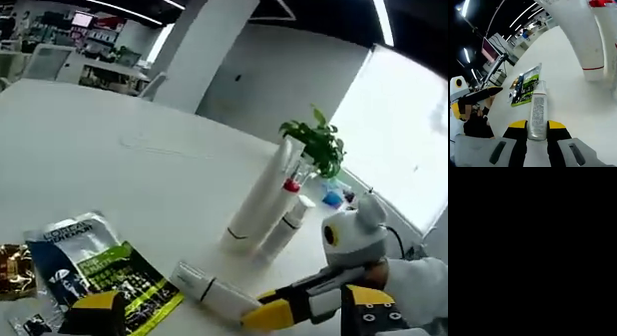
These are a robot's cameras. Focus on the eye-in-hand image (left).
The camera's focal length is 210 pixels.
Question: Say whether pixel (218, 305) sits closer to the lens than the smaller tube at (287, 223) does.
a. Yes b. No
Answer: a

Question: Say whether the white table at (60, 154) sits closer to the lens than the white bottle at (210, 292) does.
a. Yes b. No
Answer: b

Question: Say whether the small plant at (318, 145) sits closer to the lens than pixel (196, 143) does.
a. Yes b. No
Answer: b

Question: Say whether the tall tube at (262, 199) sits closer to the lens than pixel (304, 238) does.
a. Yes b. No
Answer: a

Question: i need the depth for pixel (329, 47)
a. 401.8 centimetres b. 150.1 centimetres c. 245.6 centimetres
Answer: c

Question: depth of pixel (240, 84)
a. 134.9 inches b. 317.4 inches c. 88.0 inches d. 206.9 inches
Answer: a

